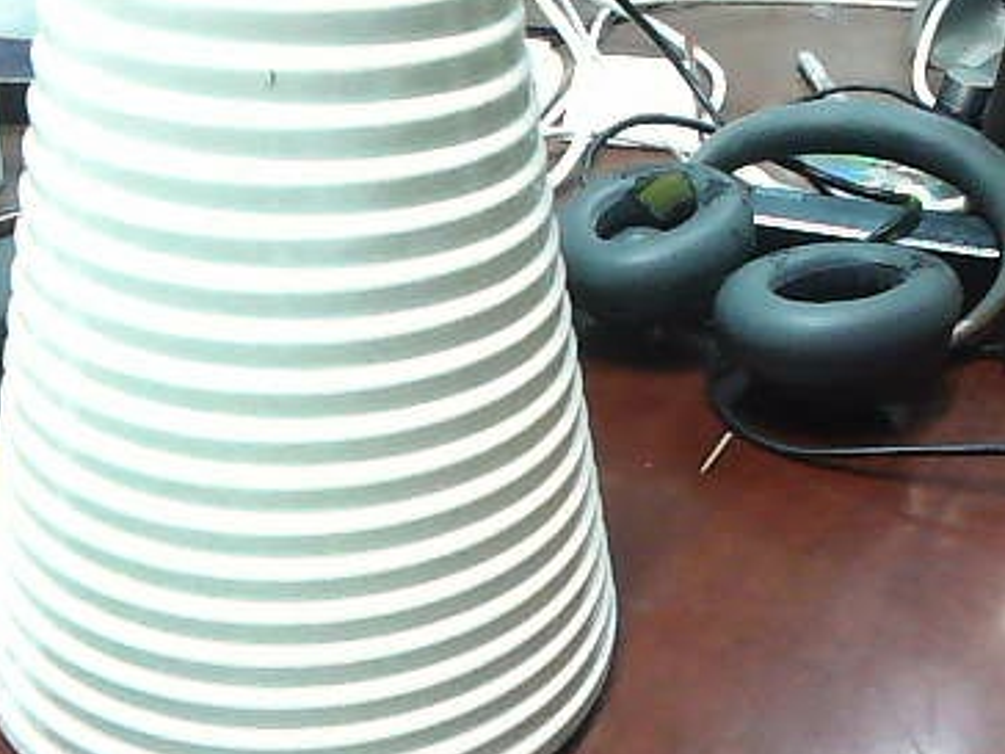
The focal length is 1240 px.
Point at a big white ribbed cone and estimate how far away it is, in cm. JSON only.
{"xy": [299, 283], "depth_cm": 23.3}
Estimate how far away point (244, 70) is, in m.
0.218
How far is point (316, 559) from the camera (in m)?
0.252
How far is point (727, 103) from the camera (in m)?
0.765
